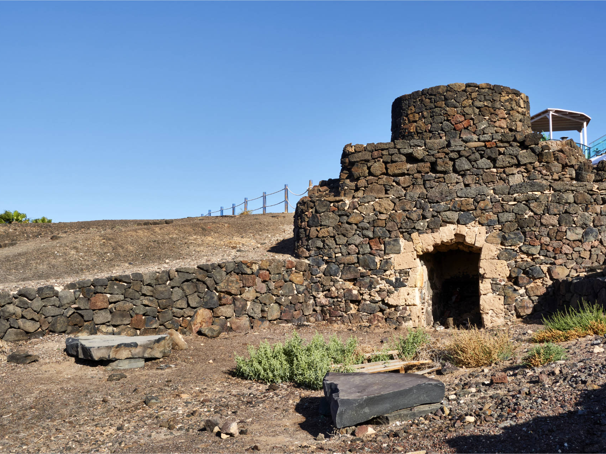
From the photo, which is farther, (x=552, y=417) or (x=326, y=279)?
(x=326, y=279)

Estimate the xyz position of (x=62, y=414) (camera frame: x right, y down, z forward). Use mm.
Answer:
(-2419, 1894, 5417)

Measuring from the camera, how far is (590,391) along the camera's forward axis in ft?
14.5

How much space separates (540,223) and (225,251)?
22.1 feet

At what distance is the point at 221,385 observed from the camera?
21.2 feet

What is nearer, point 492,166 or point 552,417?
point 552,417

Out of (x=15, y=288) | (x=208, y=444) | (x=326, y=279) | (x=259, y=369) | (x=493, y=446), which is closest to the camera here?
(x=493, y=446)

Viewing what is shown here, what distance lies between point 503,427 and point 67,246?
437 inches

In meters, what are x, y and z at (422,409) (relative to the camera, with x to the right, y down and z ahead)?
(1.05, 1.61, 4.66)

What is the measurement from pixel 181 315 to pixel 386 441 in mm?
5638

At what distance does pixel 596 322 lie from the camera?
6.46 m

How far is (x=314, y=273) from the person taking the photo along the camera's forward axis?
10.2 meters

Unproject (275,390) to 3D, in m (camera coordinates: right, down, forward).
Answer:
(-0.31, 1.90, 6.18)

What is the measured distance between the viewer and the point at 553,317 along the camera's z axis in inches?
329

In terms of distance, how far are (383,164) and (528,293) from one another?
342cm

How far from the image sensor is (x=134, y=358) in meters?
7.30

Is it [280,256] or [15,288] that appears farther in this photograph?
[280,256]

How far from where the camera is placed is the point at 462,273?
37.3 ft

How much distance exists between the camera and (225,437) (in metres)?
4.69

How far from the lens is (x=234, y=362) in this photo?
7718 mm

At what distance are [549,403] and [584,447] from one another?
76 cm

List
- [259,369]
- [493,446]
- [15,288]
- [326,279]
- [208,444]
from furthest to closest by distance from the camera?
[326,279] → [15,288] → [259,369] → [208,444] → [493,446]

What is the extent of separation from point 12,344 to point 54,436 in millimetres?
3652
